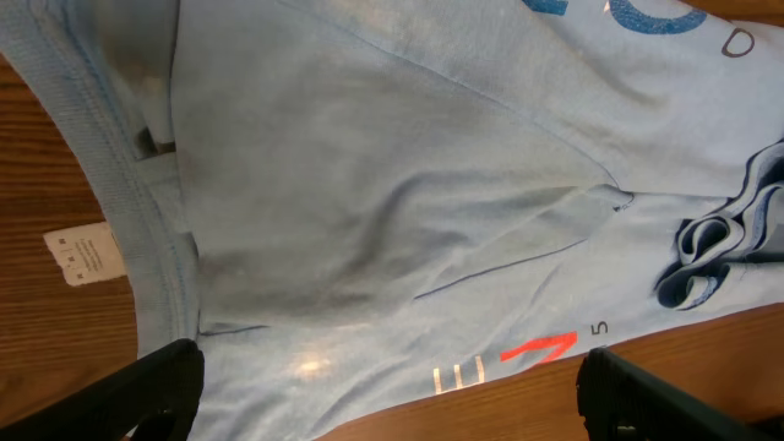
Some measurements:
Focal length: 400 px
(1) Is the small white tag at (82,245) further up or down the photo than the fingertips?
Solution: Up.
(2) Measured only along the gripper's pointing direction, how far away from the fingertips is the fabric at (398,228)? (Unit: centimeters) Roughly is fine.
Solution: Around 10 cm.
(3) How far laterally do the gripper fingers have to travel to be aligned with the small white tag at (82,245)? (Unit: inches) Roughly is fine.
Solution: 5 in left.
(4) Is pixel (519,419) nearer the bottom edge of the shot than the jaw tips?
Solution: Yes.
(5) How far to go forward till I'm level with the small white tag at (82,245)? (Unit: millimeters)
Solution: Around 71 mm.
